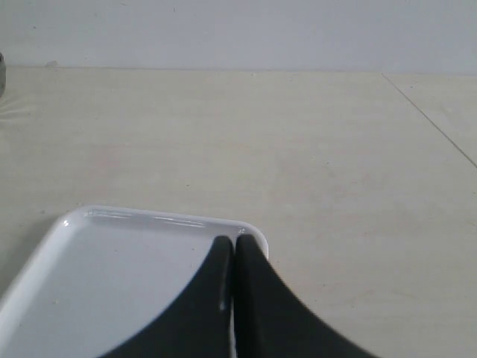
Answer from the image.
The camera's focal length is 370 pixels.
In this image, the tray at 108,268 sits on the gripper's left.
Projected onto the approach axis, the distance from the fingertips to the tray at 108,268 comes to 16.3 centimetres.
